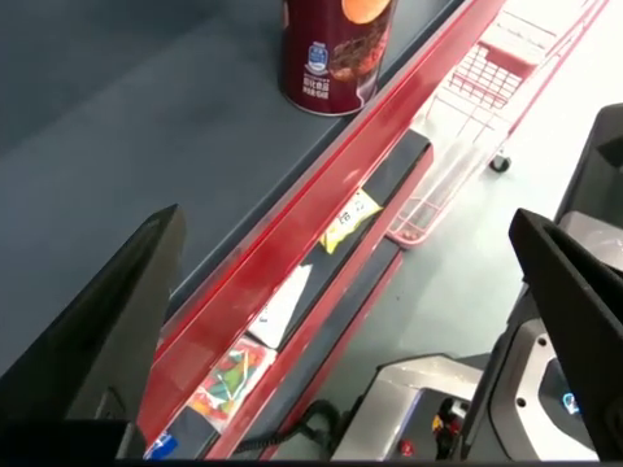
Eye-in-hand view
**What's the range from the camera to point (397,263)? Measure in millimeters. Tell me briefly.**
The z-distance from the camera to point (397,263) is 1207 millimeters.

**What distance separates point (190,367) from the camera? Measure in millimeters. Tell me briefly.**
Point (190,367) lies at roughly 213 millimeters from the camera.

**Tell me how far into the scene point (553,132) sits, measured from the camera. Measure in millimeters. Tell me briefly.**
Along the camera's viewing axis, point (553,132) is 1698 millimeters out.

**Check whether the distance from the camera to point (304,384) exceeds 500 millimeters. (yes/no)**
yes

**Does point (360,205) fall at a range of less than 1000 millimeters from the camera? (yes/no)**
yes

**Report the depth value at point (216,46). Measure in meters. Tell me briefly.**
The camera is separated from point (216,46) by 0.307 meters.

